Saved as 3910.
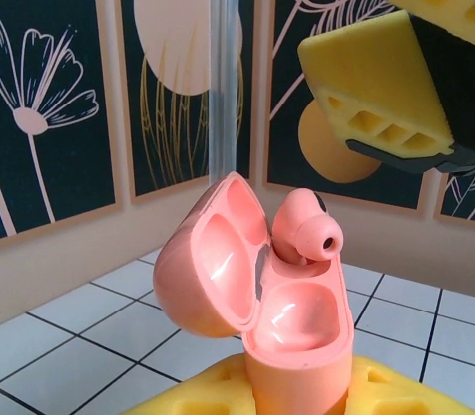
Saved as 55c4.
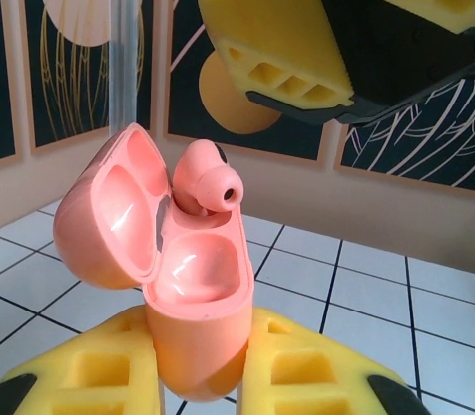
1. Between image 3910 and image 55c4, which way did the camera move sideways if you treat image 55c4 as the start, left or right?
Left.
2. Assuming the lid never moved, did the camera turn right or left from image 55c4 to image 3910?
Left.
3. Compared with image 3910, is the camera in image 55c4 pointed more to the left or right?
Right.
